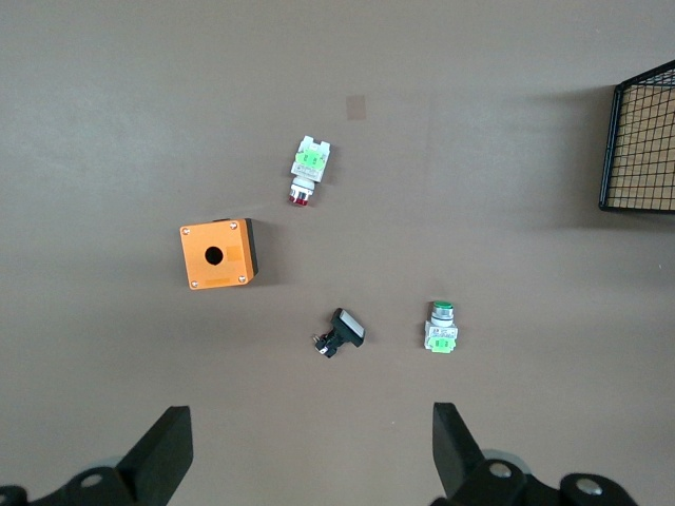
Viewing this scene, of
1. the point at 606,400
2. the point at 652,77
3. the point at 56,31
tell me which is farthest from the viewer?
the point at 606,400

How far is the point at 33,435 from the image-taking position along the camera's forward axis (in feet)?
1.95

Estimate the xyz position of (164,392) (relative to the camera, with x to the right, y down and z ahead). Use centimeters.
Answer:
(-25.2, 19.3, 58.0)

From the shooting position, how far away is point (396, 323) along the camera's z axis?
22.04 inches

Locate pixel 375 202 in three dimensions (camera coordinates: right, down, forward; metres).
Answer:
(0.046, -0.071, 0.535)

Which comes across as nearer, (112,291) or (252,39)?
(252,39)

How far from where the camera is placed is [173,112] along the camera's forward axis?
0.52 m

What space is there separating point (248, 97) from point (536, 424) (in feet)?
1.96

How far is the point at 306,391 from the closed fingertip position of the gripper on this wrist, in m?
0.43

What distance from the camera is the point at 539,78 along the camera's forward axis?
1.665ft

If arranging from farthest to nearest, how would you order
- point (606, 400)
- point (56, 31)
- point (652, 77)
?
point (606, 400) > point (56, 31) > point (652, 77)

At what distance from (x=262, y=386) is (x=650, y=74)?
2.004 ft

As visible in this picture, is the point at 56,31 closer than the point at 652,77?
No

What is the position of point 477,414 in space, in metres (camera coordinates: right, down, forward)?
(0.194, 0.224, 0.579)

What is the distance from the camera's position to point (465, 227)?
0.54m

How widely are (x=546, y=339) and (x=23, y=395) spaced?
74.6 cm

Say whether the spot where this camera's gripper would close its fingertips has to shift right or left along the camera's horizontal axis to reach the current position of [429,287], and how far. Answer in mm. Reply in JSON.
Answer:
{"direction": "right", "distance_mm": 130}

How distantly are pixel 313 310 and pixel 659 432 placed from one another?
0.52 m

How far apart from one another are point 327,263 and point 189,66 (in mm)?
304

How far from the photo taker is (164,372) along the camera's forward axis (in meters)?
0.58

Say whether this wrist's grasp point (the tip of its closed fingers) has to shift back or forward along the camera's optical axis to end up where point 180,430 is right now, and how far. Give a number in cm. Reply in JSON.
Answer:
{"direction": "back", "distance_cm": 2.4}

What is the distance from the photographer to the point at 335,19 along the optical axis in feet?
1.64

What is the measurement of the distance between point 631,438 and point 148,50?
842 millimetres

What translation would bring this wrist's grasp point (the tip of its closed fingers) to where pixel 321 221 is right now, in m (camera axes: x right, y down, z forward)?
(-0.015, -0.109, 0.375)

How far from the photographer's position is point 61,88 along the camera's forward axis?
517 millimetres

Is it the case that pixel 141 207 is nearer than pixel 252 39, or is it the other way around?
pixel 252 39

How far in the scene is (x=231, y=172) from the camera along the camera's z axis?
53.1 centimetres
